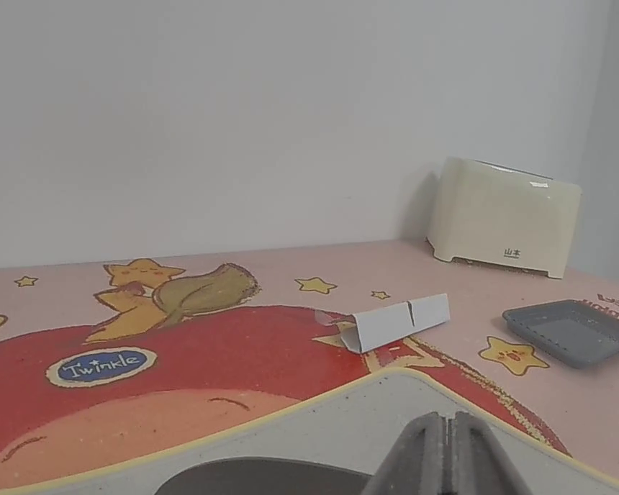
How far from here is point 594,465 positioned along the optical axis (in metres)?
0.14

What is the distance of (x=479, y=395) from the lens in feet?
0.70

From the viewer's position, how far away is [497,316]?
336 mm

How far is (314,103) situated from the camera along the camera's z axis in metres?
0.42

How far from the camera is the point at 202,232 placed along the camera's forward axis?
39.6 cm

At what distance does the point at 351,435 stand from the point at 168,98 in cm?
30.8

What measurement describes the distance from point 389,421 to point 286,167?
0.31 meters

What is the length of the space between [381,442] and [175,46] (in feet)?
1.13

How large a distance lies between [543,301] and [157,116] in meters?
0.46

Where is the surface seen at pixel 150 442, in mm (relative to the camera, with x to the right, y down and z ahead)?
(-76, 86, 162)

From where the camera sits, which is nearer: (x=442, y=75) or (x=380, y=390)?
(x=380, y=390)

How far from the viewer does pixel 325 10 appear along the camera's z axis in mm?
381

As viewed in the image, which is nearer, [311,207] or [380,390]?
[380,390]

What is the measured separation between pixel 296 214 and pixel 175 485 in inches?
13.87

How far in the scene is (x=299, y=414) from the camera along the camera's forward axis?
0.19 meters

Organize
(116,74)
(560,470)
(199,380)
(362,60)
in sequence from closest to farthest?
(560,470), (199,380), (116,74), (362,60)

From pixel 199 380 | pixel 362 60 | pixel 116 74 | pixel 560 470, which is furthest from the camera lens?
pixel 362 60

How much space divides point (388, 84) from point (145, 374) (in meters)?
0.43

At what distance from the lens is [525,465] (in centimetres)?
15.0

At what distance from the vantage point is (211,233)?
40.3 centimetres

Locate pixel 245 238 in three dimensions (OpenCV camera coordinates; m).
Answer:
(-0.071, -0.010, 0.429)

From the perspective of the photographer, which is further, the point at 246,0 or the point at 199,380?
the point at 246,0

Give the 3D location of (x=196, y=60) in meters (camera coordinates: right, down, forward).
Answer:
(-0.111, -0.166, 0.331)
